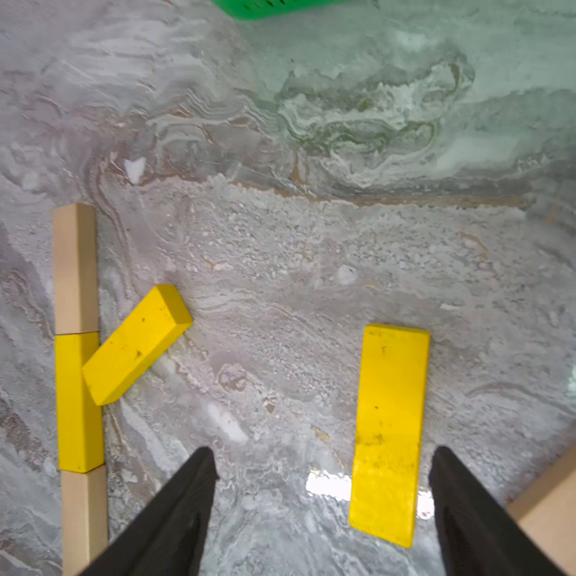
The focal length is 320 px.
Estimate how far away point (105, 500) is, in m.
0.235
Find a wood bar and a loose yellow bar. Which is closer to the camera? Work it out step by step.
Wood bar: at (74, 270), depth: about 23.6 cm
Loose yellow bar: at (389, 428), depth: about 15.1 cm
Depths: 15.1 < 23.6
Closer: loose yellow bar
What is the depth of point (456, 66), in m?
0.155
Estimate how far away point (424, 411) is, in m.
0.158
